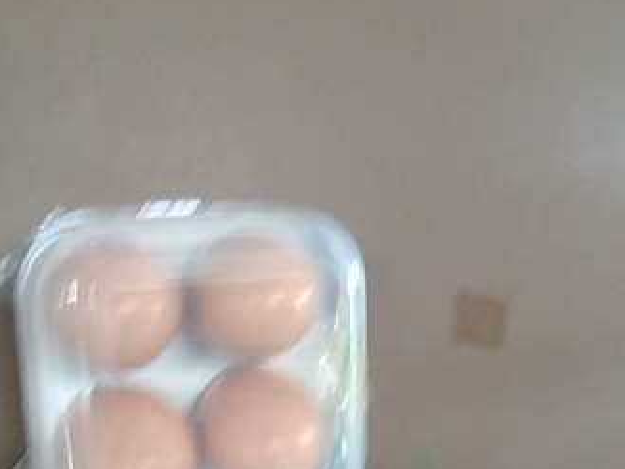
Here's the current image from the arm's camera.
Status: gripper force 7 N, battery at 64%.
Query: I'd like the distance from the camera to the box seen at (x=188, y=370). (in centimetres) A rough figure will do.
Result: About 24 cm.
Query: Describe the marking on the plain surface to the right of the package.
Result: There is a small, square brown patch on the greyish-brown surface.
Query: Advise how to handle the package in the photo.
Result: Lift it gently and keep it level without squeezing, since the contents could crack easily.
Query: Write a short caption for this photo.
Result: Brown eggs sit in a clear-wrapped package on a plain brownish surface.
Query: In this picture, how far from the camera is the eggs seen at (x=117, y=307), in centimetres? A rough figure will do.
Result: Roughly 22 cm from the viewpoint.
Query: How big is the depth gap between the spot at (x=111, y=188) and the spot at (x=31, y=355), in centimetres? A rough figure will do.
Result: Approximately 4 cm.
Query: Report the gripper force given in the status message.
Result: The gripper force is 7 N.
